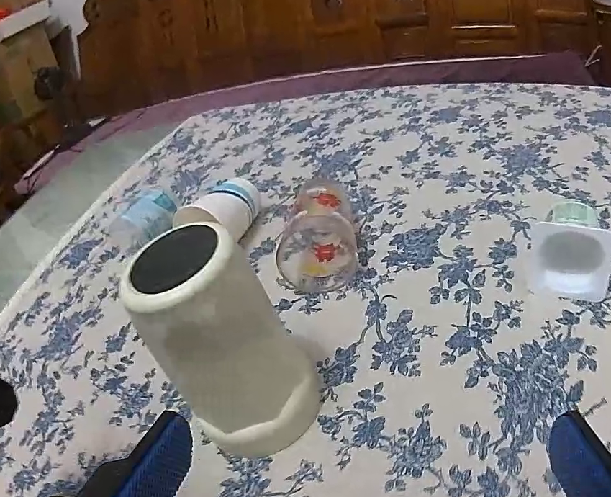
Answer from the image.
Compute the depth of the spot at x=287, y=242 in camera coordinates. In cm, please. No need to be exact.
35 centimeters
What's the camera's distance to the spot at x=28, y=490 in cm? No need to be exact.
29 centimeters
Estimate depth: the spot at x=276, y=119. In cm, please. No need to be exact.
75 centimeters
From this vantage point, how far off is the spot at x=357, y=470 in cm? No need to be exact.
24 centimeters
Camera-to-spot at x=603, y=325 range in cm? No need to be exact.
26 centimeters
Where along the depth axis is the spot at x=358, y=485, counting from the camera in cm? No need to be exact.
23 centimeters
Compute the depth of the spot at x=210, y=314 in camera coordinates. In cm, please. No need to be exact.
21 centimeters
